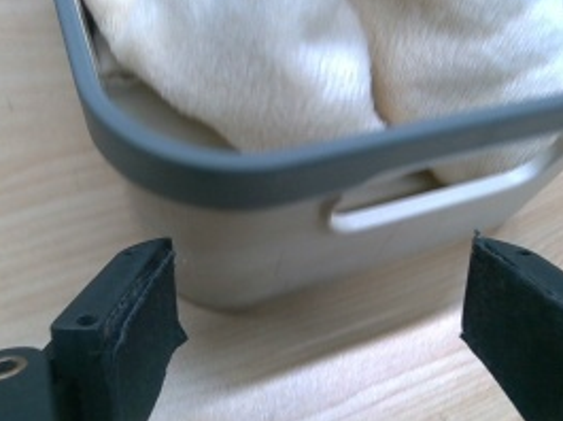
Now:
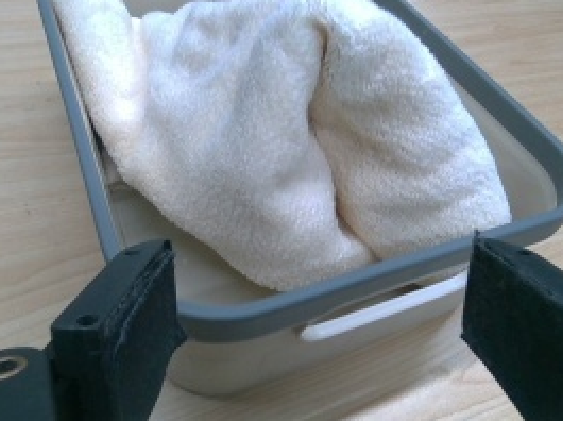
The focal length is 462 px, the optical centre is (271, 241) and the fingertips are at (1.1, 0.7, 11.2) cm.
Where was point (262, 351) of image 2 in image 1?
[280, 243]
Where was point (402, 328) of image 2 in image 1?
[443, 239]
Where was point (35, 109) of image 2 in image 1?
out of view
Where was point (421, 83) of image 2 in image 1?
out of view
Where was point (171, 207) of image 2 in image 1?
[172, 82]
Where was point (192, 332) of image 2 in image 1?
[194, 197]
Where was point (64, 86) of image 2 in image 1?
out of view
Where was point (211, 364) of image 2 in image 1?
[217, 257]
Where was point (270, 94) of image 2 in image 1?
out of view
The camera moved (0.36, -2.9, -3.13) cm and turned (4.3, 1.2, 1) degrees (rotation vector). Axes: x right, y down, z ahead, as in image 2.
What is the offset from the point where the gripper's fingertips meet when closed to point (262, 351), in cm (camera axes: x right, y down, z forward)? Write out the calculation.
Match in image 1: (280, 243)
Lens distortion: small
Without the rotation = (280, 243) rotated by (-4.3, -1.2, -1) degrees = (271, 278)
Disparity in y = 278 - 351 = -73 px
Pixels from centre = 278 - 241 = 37 px
Depth = (focal length · move down - pixels from centre · move ahead) / disparity = (462 · (-2.9) - 37 · (-3.13)) / (-73) = (-1339.8 - (-115.81)) / (-73) = -1223.99 / (-73) = 16.8 cm
Right of the camera = (x - centre x) · depth / focal length = (262 - 271) · 16.8 / 462 = -0.3 cm
Down from the camera = (y - centre y) · depth / focal length = (351 - 241) · 16.8 / 462 = 4.0 cm
Offset = (right, down, depth) - fingertips = (-0.3, 4.0, 16.8) - (1.1, 0.7, 11.2) = (-1.4, 3.3, 5.6) cm
Between the fingers? no
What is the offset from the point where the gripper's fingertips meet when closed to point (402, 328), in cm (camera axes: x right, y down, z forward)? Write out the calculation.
Match in image 1: (443, 239)
Lens distortion: small
Without the rotation = (443, 239) rotated by (-4.3, -1.2, -1) degrees = (433, 271)
Disparity in y = 271 - 328 = -57 px
Pixels from centre = 271 - 241 = 30 px
Depth = (focal length · move down - pixels from centre · move ahead) / disparity = (462 · (-2.9) - 30 · (-3.13)) / (-57) = (-1339.8 - (-93.9)) / (-57) = -1245.9 / (-57) = 21.9 cm
Right of the camera = (x - centre x) · depth / focal length = (402 - 271) · 21.9 / 462 = 6.2 cm
Down from the camera = (y - centre y) · depth / focal length = (328 - 241) · 21.9 / 462 = 4.1 cm
Offset = (right, down, depth) - fingertips = (6.2, 4.1, 21.9) - (1.1, 0.7, 11.2) = (5.1, 3.4, 10.7) cm
Between the fingers? no
